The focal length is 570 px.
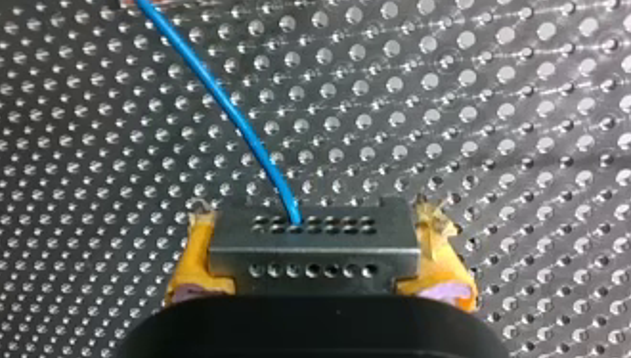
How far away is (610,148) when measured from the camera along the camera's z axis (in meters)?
0.311

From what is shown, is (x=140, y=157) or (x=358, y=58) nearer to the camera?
(x=358, y=58)

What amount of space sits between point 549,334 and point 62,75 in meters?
0.365

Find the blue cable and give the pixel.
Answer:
(226,102)

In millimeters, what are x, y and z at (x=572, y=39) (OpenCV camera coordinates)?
(132, -71, 299)

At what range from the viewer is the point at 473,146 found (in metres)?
0.332

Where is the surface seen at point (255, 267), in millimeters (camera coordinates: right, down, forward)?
(-13, 18, 119)

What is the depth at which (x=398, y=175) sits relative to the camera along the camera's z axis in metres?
0.350

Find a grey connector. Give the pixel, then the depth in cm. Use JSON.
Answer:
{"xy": [310, 240], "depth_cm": 11.8}

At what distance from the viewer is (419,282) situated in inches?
4.64

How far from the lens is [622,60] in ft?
0.970

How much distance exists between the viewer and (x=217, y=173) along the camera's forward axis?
38.8 cm

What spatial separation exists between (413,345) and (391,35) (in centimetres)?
26.9

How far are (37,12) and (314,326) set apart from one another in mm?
382

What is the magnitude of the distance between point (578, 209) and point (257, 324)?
0.290 meters

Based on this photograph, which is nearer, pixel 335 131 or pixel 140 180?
pixel 335 131

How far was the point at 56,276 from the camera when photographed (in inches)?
18.33

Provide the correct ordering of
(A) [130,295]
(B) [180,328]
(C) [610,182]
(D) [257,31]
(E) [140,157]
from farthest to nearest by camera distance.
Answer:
1. (A) [130,295]
2. (E) [140,157]
3. (D) [257,31]
4. (C) [610,182]
5. (B) [180,328]

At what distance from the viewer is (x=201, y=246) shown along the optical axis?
0.125m
